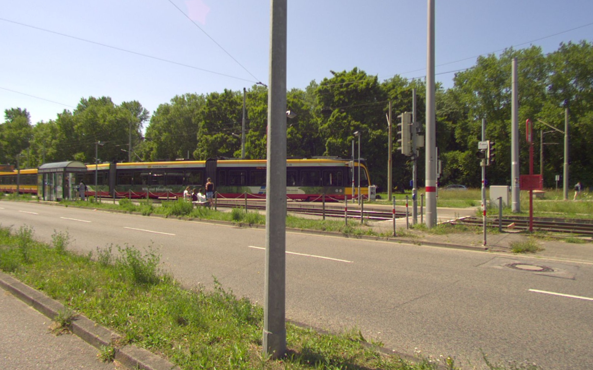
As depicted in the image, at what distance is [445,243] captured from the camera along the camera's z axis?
32.6 ft

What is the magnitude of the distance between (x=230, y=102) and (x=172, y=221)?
141 feet

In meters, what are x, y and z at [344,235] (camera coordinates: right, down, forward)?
(1.43, 1.47, 11.67)

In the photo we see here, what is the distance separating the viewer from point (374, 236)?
1120 centimetres

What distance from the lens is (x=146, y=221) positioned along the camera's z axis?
1665 centimetres

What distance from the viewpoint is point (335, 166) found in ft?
96.2

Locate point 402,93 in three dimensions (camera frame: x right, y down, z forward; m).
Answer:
(13.07, -11.01, 47.78)

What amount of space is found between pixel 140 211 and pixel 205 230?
769cm

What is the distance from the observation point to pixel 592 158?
60.3 m

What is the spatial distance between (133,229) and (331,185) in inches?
716

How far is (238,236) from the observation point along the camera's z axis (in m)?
11.7

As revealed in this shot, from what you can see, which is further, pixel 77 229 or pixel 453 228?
pixel 77 229

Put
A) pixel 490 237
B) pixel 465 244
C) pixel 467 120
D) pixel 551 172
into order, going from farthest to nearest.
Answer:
pixel 467 120
pixel 551 172
pixel 490 237
pixel 465 244

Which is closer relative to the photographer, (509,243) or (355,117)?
(509,243)

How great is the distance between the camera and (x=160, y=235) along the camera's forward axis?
11438mm

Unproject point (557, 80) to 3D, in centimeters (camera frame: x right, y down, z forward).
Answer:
(4049, -1582, 6108)

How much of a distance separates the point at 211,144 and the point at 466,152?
40786 mm

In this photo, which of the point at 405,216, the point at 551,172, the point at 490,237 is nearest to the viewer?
the point at 490,237

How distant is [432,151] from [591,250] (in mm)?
40236

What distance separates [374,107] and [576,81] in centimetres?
3626

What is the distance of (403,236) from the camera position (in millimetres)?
10949

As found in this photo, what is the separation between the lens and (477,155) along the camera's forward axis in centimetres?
1866

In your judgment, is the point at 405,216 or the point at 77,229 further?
the point at 405,216
